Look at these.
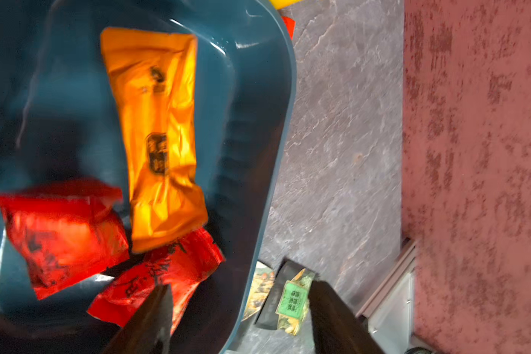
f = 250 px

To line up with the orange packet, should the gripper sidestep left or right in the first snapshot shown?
left

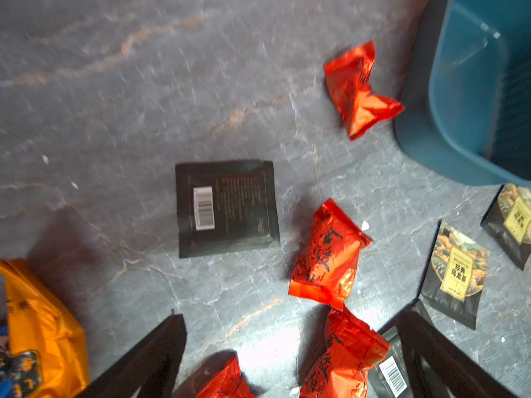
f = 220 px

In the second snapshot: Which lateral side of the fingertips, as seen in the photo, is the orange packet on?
right

